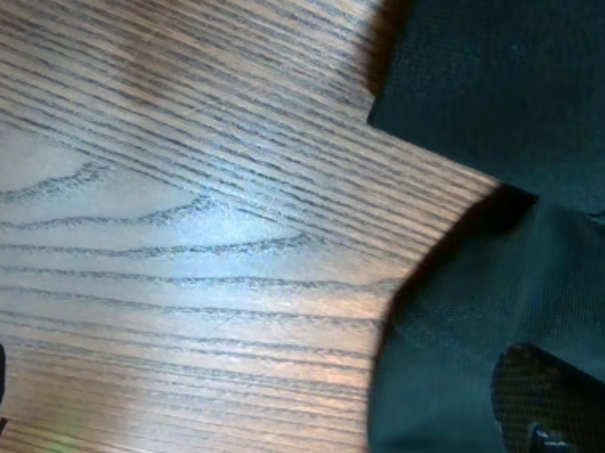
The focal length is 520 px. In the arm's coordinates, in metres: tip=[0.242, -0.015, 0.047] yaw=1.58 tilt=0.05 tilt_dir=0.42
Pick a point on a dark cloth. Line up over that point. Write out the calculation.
Dark cloth: pixel (575, 80)
Going straight down, the gripper lands at: (247, 198)
Offset right in the image ≈ 0.071 m
Offset up in the image ≈ 0.040 m
Image right, in the arm's axes = (cos(yaw), sin(yaw)) = (cos(1.58), sin(1.58)) = (-0.009, 1.000)
Image up, in the arm's axes = (-sin(yaw), cos(yaw)) = (-1.000, -0.009)
Move = offset right × image right + offset up × image up = 0.071 × (-0.009, 1.000) + 0.040 × (-1.000, -0.009) = (-0.041, 0.071) m
Target = tip + move = (0.242, -0.015) + (-0.041, 0.071) = (0.201, 0.056) m
Length of the move = √((-0.041)² + 0.071²) = 0.082 m
Lined up before moving (within 0.02 m)? 0.082 ≥ 0.02, so no
